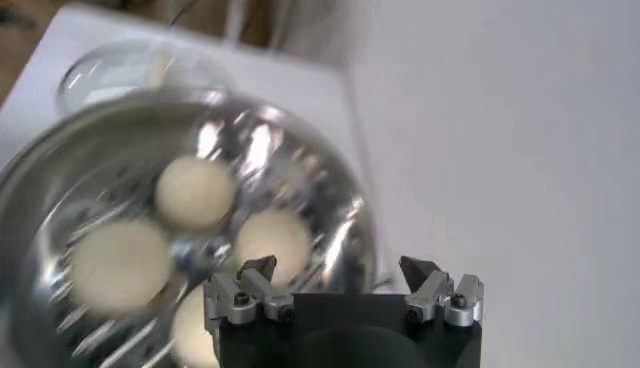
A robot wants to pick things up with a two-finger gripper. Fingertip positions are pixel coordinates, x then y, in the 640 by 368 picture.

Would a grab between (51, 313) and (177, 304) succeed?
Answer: No

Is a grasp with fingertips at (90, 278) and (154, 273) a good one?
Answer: No

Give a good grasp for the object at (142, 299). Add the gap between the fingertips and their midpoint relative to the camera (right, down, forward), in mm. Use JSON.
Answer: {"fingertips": [[64, 297], [174, 241]], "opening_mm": 90, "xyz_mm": [-173, 71, 282]}

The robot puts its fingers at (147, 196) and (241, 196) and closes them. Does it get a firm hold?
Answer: Yes

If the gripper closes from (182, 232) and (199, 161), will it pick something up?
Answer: Yes

